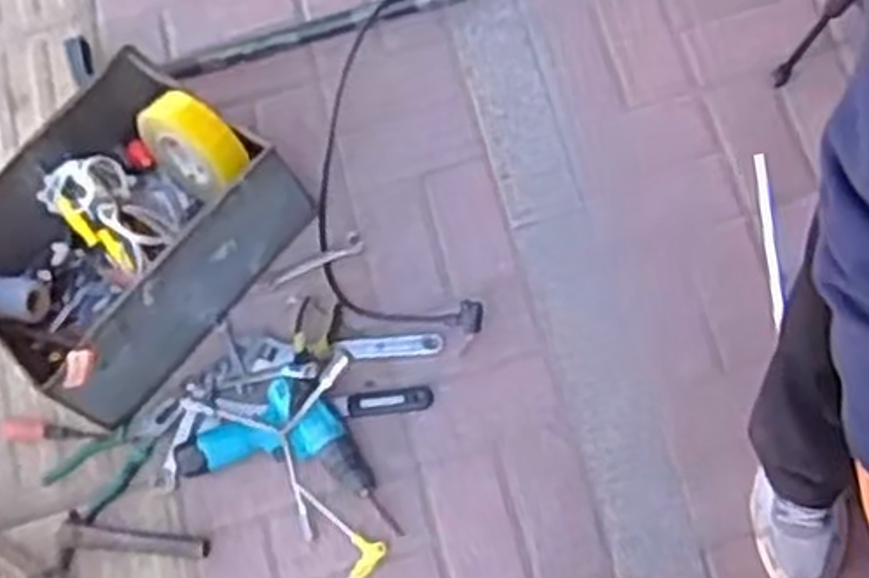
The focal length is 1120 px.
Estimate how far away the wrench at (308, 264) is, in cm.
153.0
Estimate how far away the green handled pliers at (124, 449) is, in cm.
144.6
